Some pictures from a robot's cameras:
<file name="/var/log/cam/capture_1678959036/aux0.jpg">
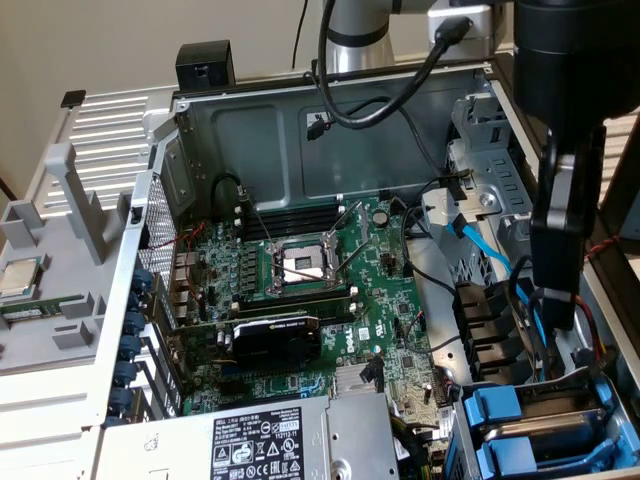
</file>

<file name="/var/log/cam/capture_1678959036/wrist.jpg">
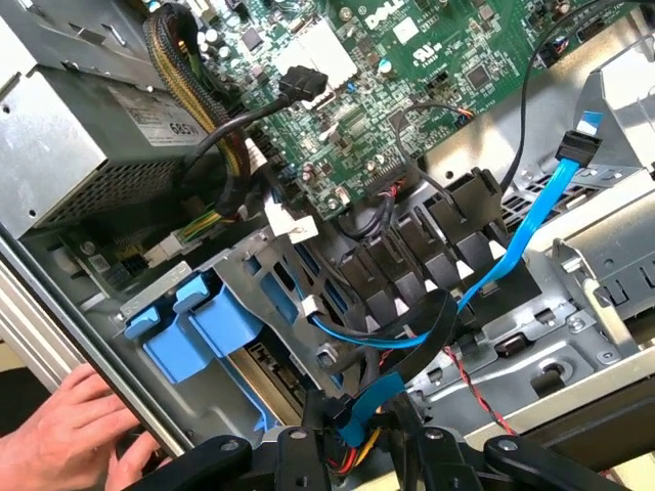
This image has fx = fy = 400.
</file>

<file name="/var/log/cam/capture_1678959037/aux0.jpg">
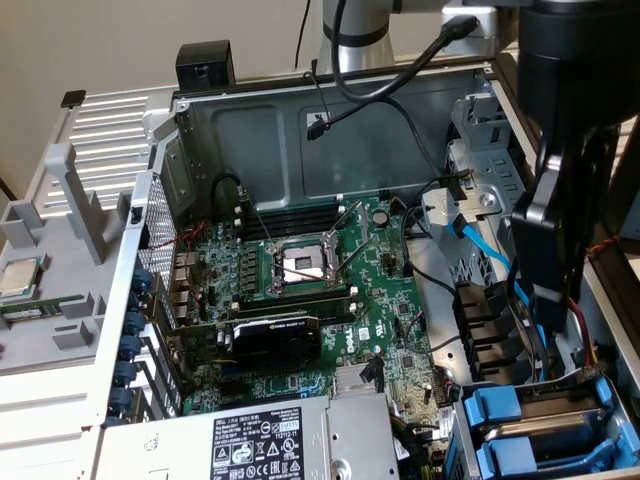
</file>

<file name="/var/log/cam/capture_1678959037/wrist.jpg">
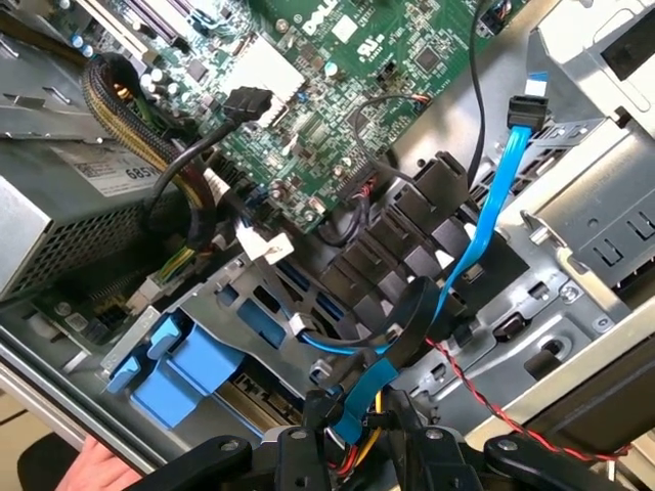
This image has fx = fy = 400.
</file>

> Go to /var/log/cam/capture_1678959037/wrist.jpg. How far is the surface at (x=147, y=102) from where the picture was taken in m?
0.25 m
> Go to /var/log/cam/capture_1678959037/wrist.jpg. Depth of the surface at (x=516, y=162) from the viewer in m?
0.17 m
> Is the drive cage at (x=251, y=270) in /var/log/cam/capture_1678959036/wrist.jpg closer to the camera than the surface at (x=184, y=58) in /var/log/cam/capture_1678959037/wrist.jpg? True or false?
true
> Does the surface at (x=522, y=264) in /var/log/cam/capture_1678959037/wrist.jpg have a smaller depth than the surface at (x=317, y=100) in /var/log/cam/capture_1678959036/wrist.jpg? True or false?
true
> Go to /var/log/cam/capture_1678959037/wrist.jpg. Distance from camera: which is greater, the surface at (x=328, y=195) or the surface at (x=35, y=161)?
the surface at (x=328, y=195)
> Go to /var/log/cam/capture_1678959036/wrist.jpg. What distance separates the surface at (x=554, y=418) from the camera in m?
0.16 m
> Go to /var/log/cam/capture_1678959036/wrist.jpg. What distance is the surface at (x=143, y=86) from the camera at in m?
0.23 m
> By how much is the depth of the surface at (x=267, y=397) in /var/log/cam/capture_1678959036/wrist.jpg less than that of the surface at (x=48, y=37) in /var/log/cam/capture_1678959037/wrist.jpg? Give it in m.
0.07 m
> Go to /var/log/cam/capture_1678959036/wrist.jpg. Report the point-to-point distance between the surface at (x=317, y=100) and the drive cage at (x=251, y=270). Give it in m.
0.14 m
